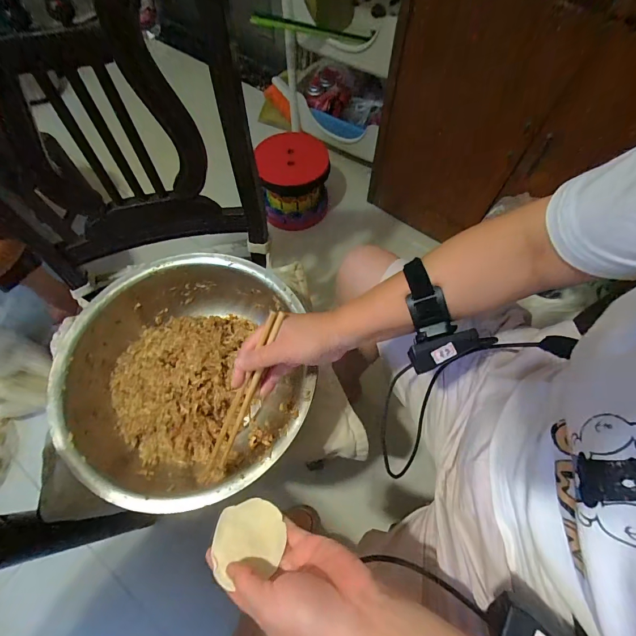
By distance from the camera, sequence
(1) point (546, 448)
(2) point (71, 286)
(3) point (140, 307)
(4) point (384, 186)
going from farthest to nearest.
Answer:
(4) point (384, 186) → (2) point (71, 286) → (3) point (140, 307) → (1) point (546, 448)

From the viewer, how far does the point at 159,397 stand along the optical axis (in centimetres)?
47.9

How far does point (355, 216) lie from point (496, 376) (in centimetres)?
97.9

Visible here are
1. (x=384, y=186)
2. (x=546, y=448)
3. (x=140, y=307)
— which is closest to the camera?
(x=546, y=448)

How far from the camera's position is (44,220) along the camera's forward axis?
0.54m

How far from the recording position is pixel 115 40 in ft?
1.30

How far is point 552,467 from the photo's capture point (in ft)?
0.86

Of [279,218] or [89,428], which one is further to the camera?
[279,218]

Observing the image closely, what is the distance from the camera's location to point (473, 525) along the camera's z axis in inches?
12.40

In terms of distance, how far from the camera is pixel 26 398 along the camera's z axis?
91.4cm

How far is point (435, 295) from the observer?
0.34 meters

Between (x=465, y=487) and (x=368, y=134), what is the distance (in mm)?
1194

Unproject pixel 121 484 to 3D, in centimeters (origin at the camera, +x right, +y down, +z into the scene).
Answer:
(-23.4, 19.8, 40.7)

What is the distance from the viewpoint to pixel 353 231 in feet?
4.09

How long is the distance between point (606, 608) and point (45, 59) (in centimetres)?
69.9

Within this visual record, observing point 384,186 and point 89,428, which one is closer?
point 89,428

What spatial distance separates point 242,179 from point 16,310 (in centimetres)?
103.0

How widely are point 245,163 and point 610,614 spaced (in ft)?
2.02

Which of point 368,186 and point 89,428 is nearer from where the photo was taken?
point 89,428

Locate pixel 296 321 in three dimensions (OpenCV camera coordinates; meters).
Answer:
(-0.023, 0.003, 0.368)

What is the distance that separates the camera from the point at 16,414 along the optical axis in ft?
2.96

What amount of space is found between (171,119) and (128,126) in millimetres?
59

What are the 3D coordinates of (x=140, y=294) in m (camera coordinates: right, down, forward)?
(-0.271, -0.036, 0.525)
